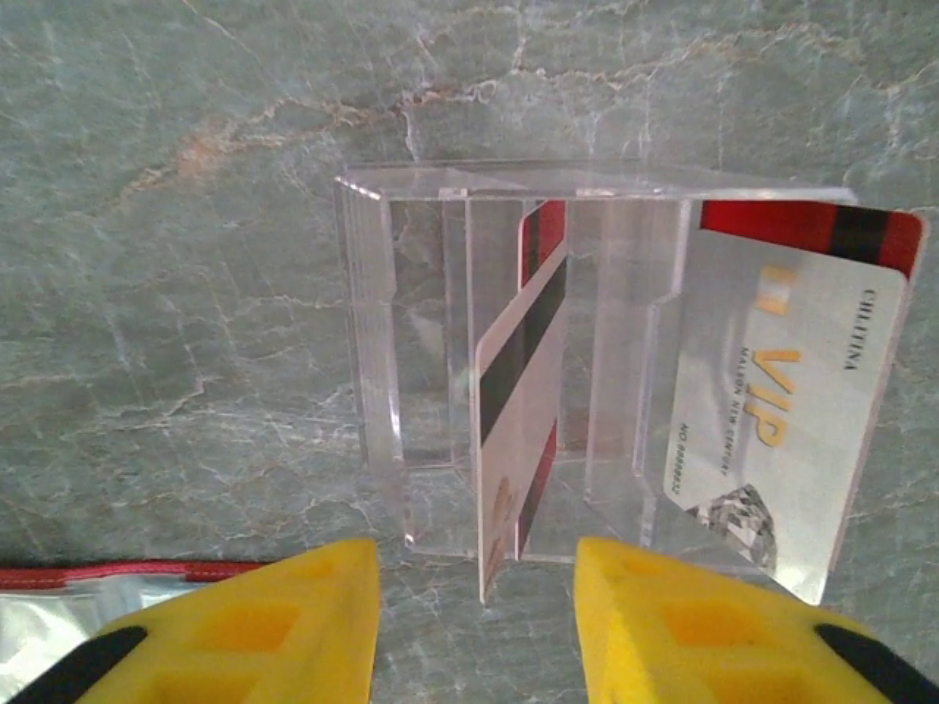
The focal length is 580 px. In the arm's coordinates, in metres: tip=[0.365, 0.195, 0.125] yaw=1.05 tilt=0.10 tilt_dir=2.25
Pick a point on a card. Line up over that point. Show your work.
Card: at (787, 326)
Going straight down, the gripper lands at: (474, 498)
Gap right in the image ≈ 0.074 m
Gap up in the image ≈ 0.024 m
Image right, in the arm's axes = (cos(yaw), sin(yaw)) = (cos(1.05), sin(1.05)) = (0.498, 0.867)
Image up, in the arm's axes = (-sin(yaw), cos(yaw)) = (-0.867, 0.498)
Move = gap right × image right + gap up × image up = 0.074 × (0.498, 0.867) + 0.024 × (-0.867, 0.498) = (0.016, 0.076) m
Goal = tip + move = (0.365, 0.195) + (0.016, 0.076) = (0.381, 0.271) m
Length of the move = √(0.016² + 0.076²) = 0.078 m
Lined up before moving (within 0.02 m)? 0.078 ≥ 0.02, so no
